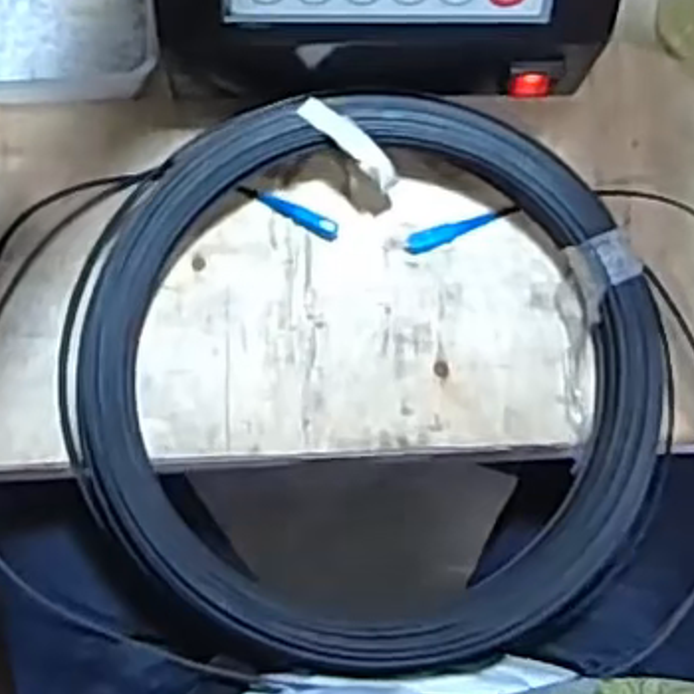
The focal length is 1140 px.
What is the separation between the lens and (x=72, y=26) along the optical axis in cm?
63.4

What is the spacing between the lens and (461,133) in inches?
23.58

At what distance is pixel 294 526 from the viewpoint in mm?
1334

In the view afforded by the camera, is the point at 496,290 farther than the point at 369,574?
No

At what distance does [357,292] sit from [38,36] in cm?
22.9

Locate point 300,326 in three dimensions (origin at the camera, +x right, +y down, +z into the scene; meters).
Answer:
(-0.026, -0.012, 0.621)

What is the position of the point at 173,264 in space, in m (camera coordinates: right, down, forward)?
(-0.095, -0.046, 0.624)

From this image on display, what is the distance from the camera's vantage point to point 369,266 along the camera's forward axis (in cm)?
62.8

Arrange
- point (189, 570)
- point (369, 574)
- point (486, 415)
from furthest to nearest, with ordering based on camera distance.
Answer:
point (369, 574) → point (486, 415) → point (189, 570)

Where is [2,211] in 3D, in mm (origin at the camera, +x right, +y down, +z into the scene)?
(-191, -76, 628)

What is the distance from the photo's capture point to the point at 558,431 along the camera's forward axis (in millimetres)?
619

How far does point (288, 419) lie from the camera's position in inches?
24.28

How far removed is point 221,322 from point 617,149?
0.245 metres

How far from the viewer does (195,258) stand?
626 millimetres

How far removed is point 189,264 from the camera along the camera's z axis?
2.053ft

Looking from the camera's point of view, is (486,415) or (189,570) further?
(486,415)

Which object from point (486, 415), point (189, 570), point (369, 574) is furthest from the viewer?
point (369, 574)

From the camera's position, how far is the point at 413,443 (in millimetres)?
617

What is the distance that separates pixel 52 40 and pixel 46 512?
0.289 metres

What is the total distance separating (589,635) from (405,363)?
188 mm

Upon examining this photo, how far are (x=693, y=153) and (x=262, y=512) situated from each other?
801mm

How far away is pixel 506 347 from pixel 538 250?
0.058 m
